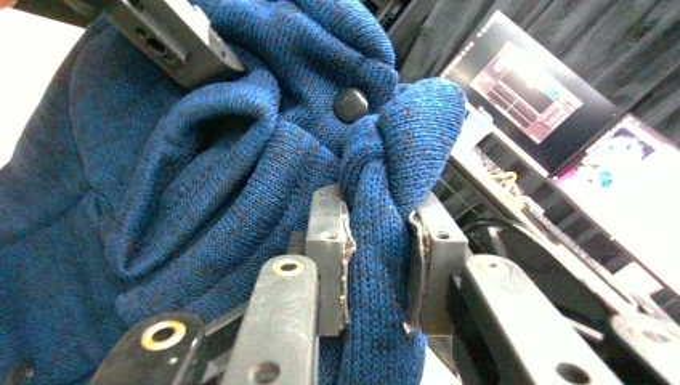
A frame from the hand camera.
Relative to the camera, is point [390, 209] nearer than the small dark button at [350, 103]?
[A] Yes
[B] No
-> [A] Yes
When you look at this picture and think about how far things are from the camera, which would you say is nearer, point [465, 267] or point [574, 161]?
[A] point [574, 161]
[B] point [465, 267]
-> [B] point [465, 267]
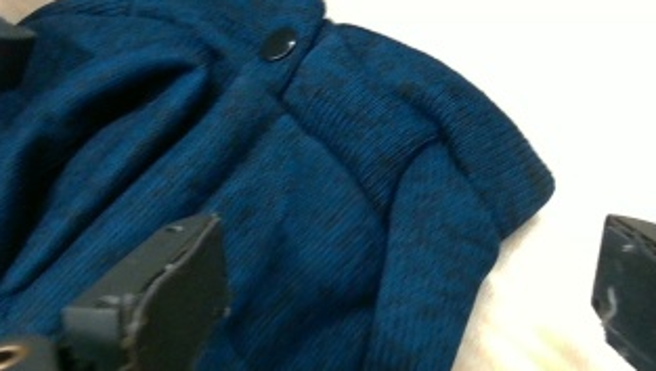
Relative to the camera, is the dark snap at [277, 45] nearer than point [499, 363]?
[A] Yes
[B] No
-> [B] No
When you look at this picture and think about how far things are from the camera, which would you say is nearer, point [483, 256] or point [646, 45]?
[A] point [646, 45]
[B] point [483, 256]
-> [B] point [483, 256]
